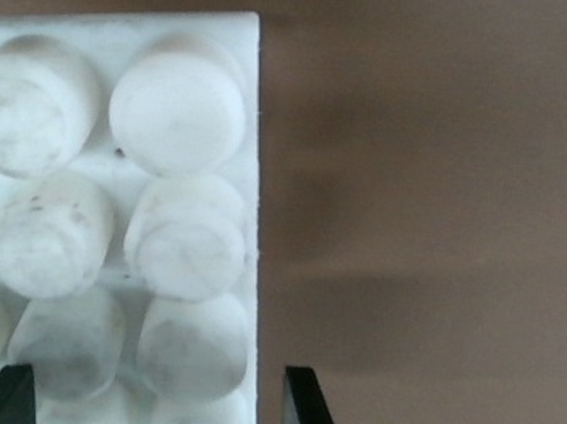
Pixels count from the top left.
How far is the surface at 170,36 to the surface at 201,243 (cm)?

I get 4.4 centimetres.

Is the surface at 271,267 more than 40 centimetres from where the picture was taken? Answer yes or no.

no

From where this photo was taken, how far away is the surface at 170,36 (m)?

About 0.124 metres from the camera.

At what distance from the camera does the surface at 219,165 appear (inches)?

Approximately 5.0 inches.

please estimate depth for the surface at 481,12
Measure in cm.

It's 13.6 centimetres away.

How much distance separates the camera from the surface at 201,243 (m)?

I'd estimate 0.133 metres.

